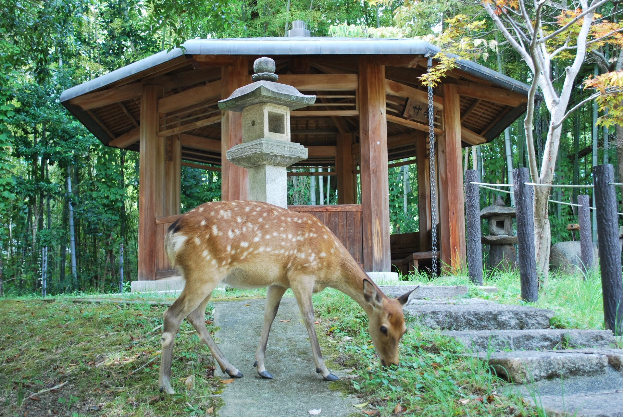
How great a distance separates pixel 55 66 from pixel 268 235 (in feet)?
46.2

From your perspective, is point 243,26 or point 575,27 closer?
point 575,27

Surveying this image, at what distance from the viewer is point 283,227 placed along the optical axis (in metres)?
4.08

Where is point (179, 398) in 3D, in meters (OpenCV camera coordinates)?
(-0.84, 1.21, 3.42)

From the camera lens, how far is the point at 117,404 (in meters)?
3.41

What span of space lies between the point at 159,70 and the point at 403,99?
14.9ft

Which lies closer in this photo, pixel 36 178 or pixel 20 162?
pixel 36 178

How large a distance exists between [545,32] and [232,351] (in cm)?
886

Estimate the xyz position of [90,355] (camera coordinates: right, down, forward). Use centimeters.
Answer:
(-182, 121, 442)

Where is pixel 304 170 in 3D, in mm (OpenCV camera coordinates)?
(-270, -1419, 20219)

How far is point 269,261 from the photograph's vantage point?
3949 millimetres

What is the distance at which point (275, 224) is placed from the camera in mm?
4066

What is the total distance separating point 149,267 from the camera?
32.2 ft

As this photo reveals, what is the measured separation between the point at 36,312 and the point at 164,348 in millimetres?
3477

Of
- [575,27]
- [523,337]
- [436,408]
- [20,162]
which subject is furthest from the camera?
[20,162]

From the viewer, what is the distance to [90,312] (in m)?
5.97

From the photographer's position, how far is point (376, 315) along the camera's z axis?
3.77m

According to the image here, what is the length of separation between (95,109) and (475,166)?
11412 mm

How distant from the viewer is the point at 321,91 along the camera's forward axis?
11.1 meters

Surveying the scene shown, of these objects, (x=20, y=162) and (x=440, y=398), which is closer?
(x=440, y=398)

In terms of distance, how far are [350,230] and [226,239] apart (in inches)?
217

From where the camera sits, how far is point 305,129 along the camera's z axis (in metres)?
13.5

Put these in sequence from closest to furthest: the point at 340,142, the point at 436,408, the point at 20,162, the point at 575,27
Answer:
the point at 436,408
the point at 575,27
the point at 340,142
the point at 20,162
